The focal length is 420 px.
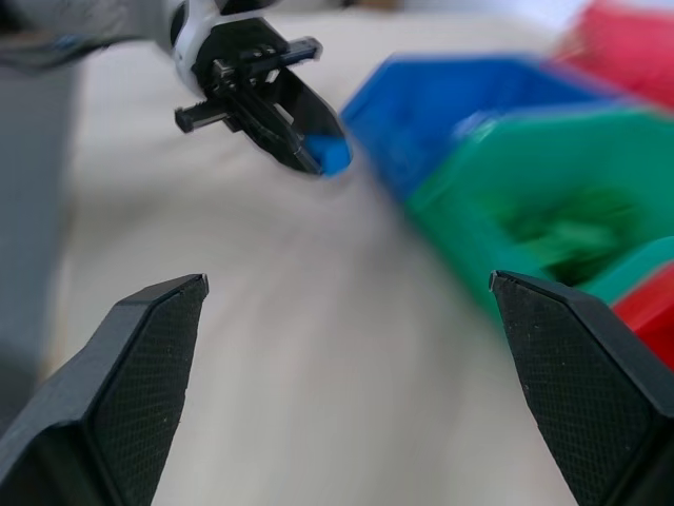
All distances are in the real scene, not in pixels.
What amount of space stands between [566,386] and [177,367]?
2.84 inches

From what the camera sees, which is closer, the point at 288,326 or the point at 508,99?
the point at 288,326

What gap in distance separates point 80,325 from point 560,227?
0.276 metres

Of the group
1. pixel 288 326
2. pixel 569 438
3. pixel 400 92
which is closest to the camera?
pixel 569 438

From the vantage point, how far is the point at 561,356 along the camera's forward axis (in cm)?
7.3

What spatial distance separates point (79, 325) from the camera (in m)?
0.223

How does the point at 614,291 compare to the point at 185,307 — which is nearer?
the point at 185,307

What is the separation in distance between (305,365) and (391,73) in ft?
0.731

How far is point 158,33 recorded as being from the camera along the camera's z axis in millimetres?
281

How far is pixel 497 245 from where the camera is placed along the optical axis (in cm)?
21.6

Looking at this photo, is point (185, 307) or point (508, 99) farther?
point (508, 99)

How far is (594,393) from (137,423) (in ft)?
0.237

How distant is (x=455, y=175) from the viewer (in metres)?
0.236

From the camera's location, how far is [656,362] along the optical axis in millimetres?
62

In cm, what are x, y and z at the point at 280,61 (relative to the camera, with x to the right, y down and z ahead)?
(-3.3, -12.5, 27.4)

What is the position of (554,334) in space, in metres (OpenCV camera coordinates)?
(0.041, 0.015, 0.076)

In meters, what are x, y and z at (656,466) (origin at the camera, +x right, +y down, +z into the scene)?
(0.044, 0.029, 0.056)

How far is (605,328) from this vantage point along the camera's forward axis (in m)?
0.068

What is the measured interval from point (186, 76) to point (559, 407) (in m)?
0.285

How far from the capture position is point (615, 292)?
17.0cm

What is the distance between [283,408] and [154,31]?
259mm

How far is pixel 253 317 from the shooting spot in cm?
23.4

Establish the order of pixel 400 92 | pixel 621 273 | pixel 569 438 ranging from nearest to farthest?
pixel 569 438 < pixel 621 273 < pixel 400 92
